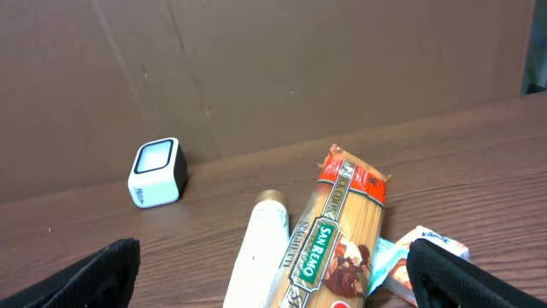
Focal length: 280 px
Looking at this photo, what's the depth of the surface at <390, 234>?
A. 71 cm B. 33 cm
B. 33 cm

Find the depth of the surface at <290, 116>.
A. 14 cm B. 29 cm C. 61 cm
C. 61 cm

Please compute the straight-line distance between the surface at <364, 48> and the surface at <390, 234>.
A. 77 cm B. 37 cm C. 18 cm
B. 37 cm

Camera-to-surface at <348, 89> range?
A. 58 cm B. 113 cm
A. 58 cm

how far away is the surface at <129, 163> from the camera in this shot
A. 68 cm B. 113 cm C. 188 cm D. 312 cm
A. 68 cm

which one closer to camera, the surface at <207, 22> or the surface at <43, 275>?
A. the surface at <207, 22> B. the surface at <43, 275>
B. the surface at <43, 275>

